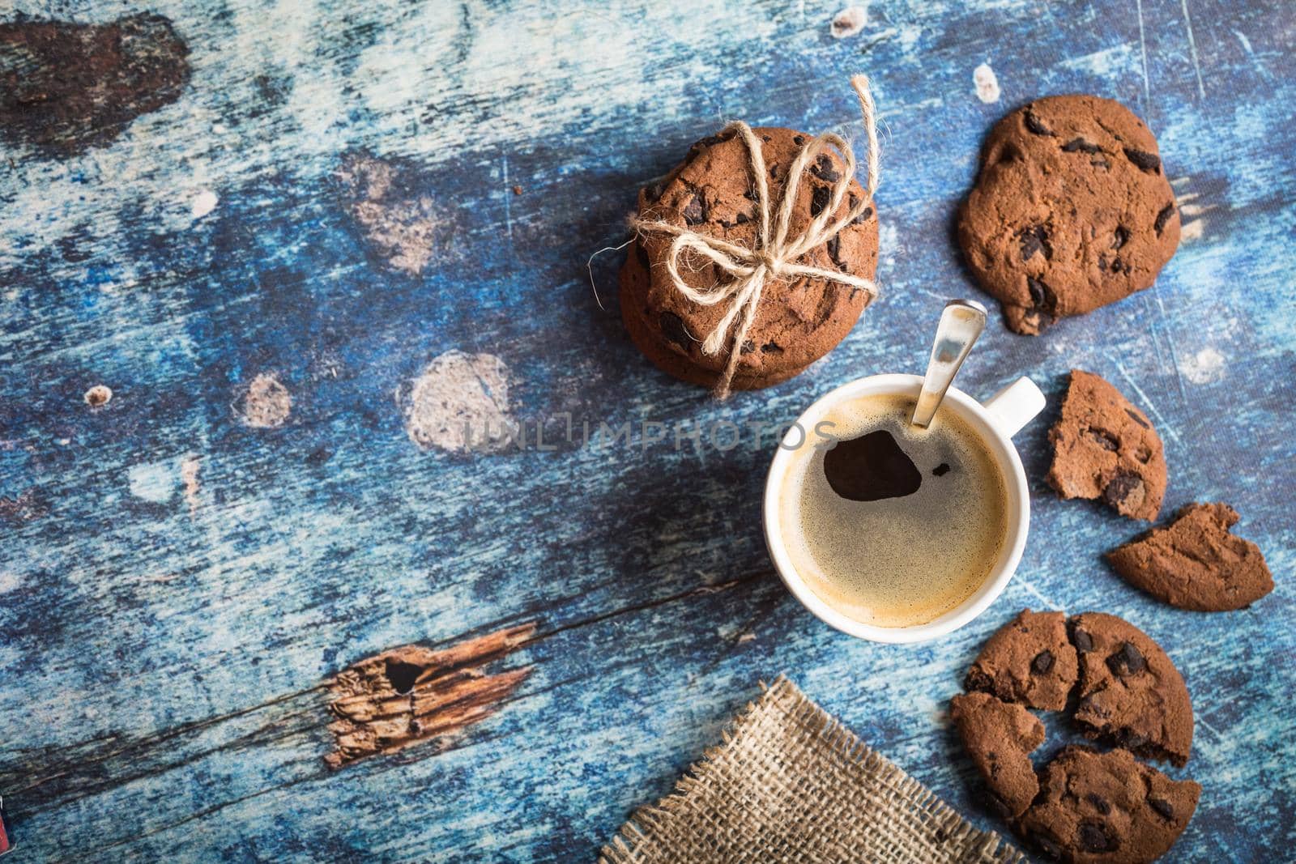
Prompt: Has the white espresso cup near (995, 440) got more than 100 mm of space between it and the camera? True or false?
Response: True

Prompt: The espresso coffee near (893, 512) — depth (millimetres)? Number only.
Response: 330

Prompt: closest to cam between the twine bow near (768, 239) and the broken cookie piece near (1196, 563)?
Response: twine bow

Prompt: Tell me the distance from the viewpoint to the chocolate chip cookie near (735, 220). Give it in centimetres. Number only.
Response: 32.9

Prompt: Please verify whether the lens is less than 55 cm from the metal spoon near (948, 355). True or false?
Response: True

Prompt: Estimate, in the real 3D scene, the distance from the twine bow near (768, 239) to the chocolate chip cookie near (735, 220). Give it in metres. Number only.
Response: 0.012

